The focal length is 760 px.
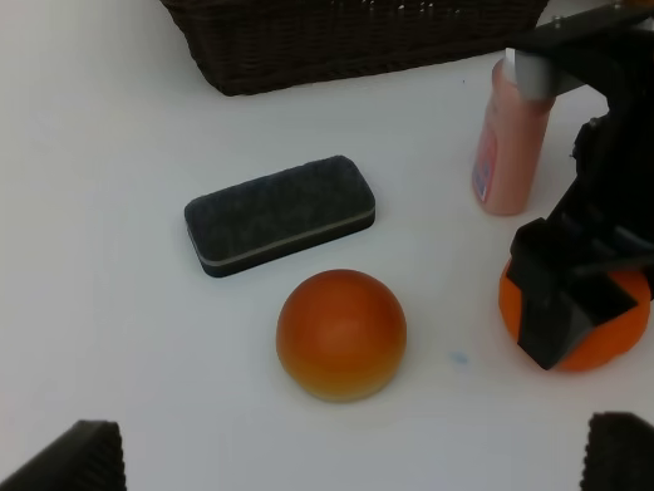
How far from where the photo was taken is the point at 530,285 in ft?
1.175

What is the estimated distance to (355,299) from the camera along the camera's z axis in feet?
1.260

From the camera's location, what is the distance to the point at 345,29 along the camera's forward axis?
508 millimetres

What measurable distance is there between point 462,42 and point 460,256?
176mm

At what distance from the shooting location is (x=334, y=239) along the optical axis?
46.6 cm

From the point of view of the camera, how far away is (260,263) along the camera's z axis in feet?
1.483

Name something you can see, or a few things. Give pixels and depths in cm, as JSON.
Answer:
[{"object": "upright pink bottle", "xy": [511, 138], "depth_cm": 42.6}]

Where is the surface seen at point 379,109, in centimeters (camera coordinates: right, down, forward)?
(3.7, -9.6, 54.2)

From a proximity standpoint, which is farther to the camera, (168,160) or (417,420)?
(168,160)

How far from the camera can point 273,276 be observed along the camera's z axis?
17.70 inches

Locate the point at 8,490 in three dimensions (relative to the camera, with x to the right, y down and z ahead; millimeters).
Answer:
(-40, 31, 96)

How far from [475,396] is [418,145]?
0.190 meters

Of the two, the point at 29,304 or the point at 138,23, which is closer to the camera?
the point at 29,304

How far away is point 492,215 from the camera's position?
0.483 metres

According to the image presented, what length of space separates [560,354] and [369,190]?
0.163 meters

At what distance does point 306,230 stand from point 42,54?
0.869ft

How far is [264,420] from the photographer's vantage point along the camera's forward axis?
1.290 feet
